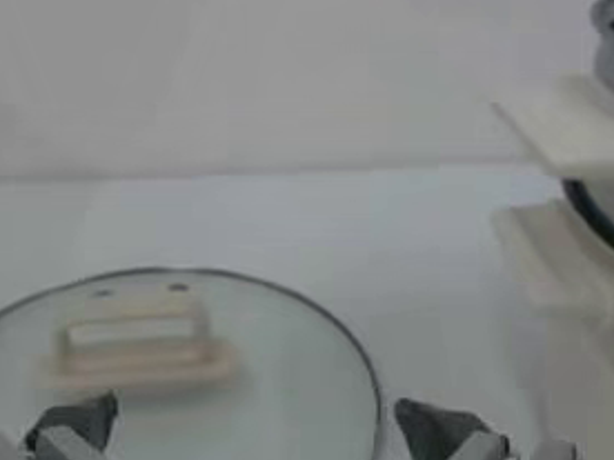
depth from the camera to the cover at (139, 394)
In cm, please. 42.9cm.
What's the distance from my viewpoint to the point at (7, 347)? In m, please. 0.462m.
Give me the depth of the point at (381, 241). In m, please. 0.589m.
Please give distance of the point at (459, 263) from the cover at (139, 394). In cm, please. 26.0cm.
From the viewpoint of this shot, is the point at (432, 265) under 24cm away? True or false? False.
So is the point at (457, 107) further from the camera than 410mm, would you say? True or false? True.
